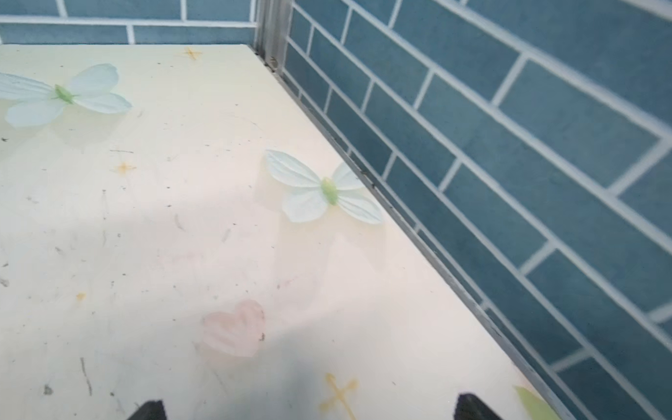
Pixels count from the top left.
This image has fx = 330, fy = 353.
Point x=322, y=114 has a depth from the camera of 43.6 cm.
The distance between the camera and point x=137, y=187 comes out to 22.4 cm.
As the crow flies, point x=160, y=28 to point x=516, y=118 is 37.0 cm.
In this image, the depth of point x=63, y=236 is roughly 18.3 cm.
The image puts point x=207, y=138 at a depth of 28.4 cm.
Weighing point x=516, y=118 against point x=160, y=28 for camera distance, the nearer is point x=516, y=118.
